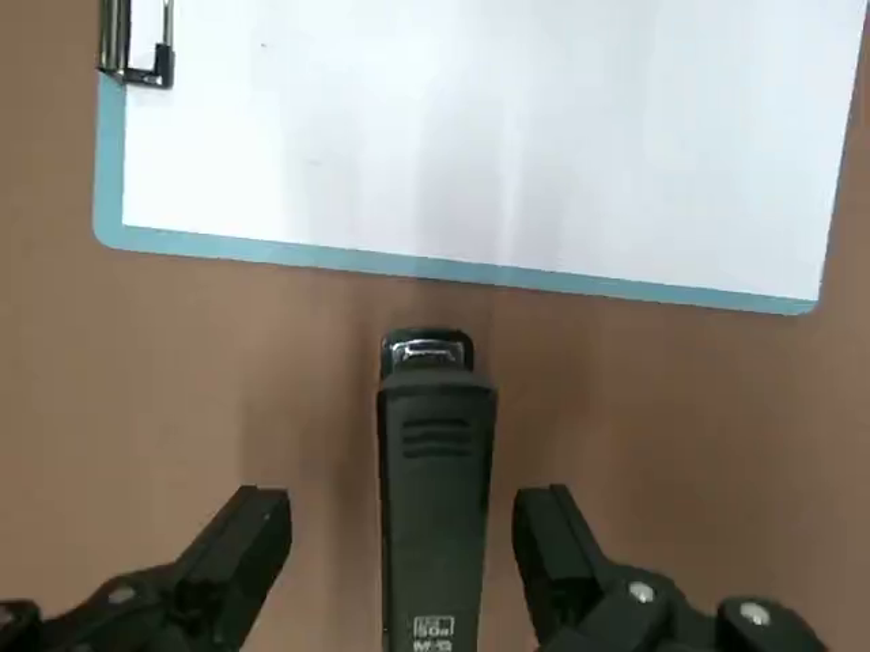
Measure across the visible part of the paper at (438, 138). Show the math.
Actual size ≈ 31.2 cm
Edges: (96, 122), (842, 158)
Size in the image = √((842 − 96)² + (158 − 122)²) = 747 px
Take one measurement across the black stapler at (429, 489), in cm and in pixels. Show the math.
Actual size ≈ 3.1 cm
Edges: (379, 489), (488, 489)
Size in the image = 488 − 379 = 109 px
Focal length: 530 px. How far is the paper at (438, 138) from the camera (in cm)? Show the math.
Depth = focal length × actual size / size in the image = 530 × 31.2 / 747 = 22.1 cm
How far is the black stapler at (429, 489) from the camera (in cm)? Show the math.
Depth = focal length × actual size / size in the image = 530 × 3.1 / 109 = 15.1 cm
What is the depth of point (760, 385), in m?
0.235
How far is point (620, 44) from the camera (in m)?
0.216
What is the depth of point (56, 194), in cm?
21.0
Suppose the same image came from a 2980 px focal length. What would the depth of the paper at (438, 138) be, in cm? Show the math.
Depth = focal length × actual size / size in the image = 2980 × 31.2 / 747 = 124.5 cm
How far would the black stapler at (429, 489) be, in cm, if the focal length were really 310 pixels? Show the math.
Depth = focal length × actual size / size in the image = 310 × 3.1 / 109 = 8.8 cm
